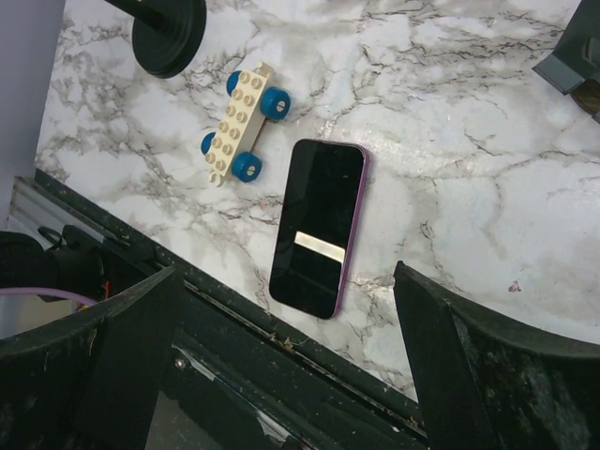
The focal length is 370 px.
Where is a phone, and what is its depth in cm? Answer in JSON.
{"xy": [325, 177], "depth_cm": 30.6}
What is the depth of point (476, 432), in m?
0.08
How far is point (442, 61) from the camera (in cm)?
26.9
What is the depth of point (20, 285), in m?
0.38
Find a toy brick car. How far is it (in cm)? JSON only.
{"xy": [257, 100], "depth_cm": 32.3}
